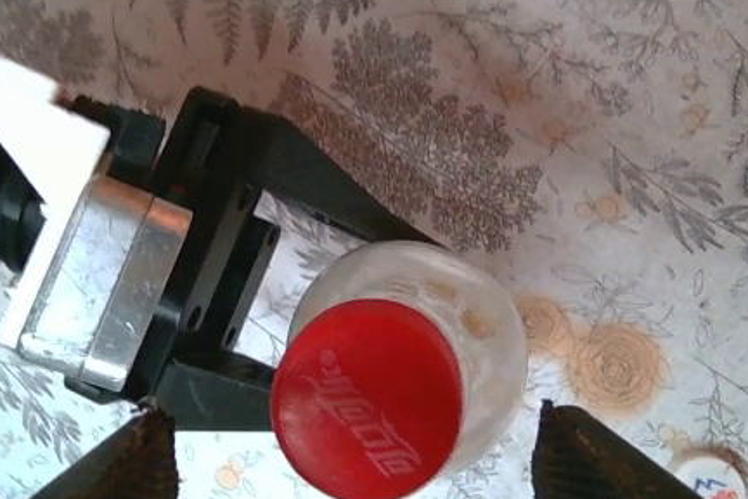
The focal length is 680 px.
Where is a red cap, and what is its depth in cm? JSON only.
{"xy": [366, 388], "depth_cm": 9.9}
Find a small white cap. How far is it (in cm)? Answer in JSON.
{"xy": [705, 472], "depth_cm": 30.1}
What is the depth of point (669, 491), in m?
0.065
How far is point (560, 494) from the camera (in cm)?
8.5
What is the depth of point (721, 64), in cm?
33.5
